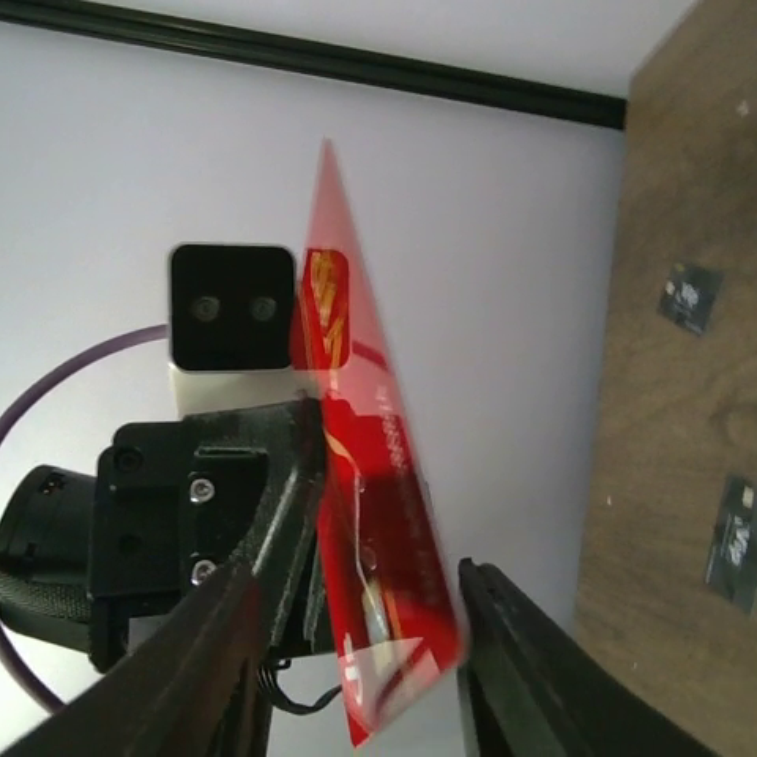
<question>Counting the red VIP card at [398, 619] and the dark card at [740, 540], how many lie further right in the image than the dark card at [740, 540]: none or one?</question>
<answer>none</answer>
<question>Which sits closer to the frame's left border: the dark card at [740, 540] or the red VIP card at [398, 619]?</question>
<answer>the red VIP card</answer>
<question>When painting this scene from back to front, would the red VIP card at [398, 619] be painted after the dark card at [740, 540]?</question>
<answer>yes</answer>
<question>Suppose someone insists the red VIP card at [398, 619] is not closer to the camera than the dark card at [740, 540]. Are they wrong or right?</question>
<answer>wrong</answer>
